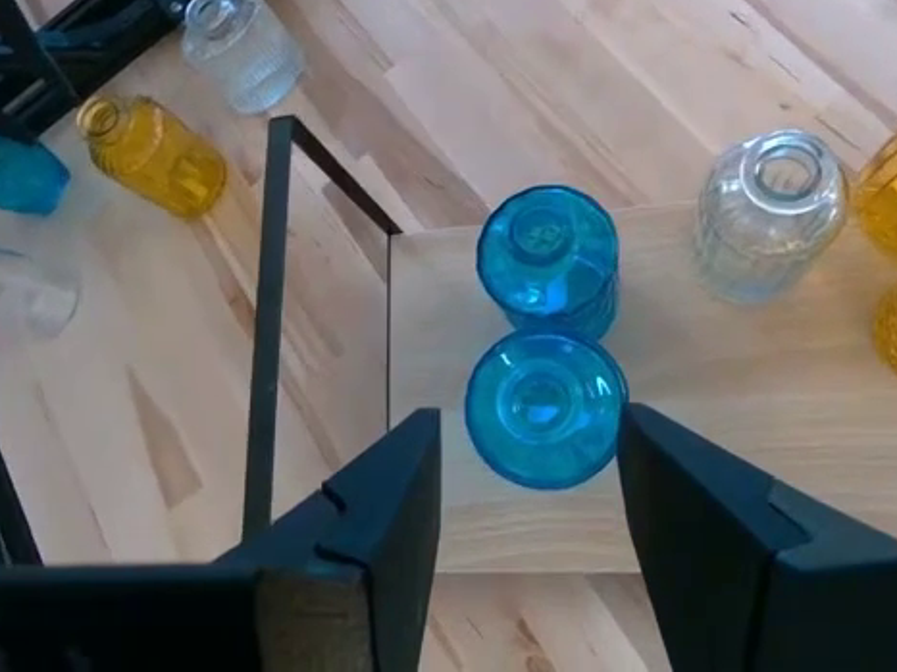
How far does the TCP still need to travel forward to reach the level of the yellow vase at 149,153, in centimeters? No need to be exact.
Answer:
approximately 33 centimeters
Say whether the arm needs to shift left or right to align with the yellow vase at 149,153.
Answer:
left
